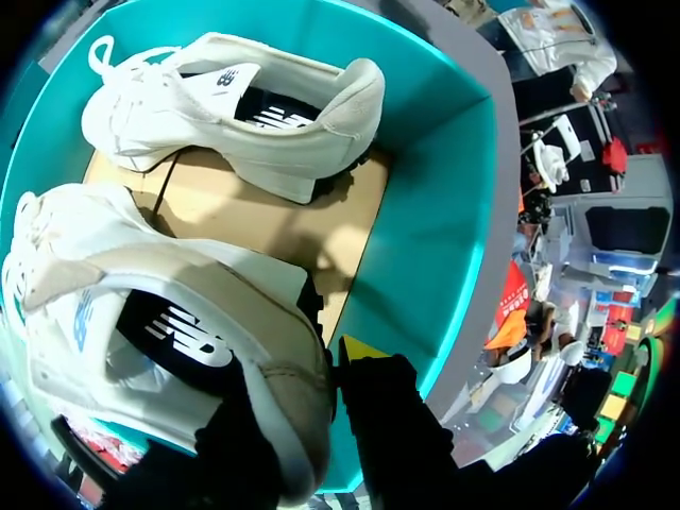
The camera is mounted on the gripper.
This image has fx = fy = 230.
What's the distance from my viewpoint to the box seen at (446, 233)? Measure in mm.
118 mm.
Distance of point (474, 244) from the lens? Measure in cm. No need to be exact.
10 cm.
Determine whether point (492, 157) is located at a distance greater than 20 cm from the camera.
Nope.
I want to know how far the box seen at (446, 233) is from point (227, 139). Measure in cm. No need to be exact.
14 cm.
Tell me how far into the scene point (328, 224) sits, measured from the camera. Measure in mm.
211 mm.
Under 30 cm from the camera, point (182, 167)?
Yep.
